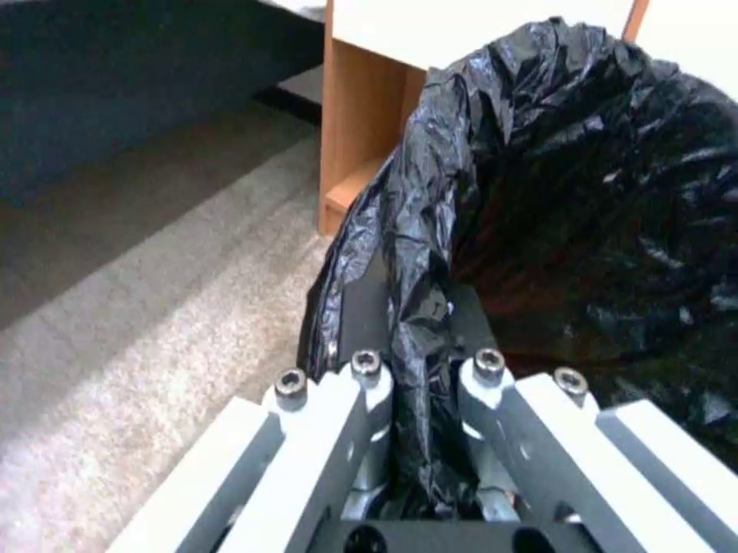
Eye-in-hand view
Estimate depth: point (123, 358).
About 51.0 cm from the camera.

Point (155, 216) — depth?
71.4 cm.

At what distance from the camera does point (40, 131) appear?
I'd say 37.7 cm.

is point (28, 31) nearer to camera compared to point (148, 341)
yes

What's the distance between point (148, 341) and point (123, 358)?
That's roughly 3.5 cm.

